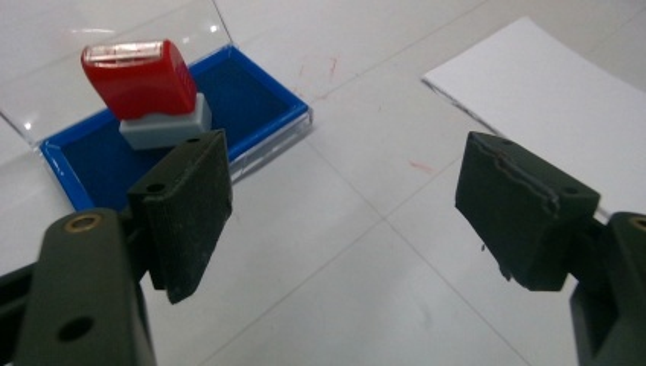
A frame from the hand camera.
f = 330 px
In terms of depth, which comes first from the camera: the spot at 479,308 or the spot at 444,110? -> The spot at 479,308
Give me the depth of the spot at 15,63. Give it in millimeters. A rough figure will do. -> About 246 mm
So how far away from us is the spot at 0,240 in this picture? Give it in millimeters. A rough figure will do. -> About 173 mm
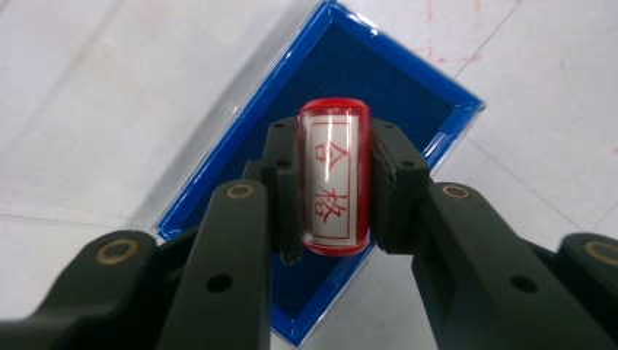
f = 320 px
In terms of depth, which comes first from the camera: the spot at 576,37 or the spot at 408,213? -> The spot at 408,213
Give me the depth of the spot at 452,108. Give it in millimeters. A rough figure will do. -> About 135 mm
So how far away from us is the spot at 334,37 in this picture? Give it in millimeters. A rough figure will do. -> About 140 mm
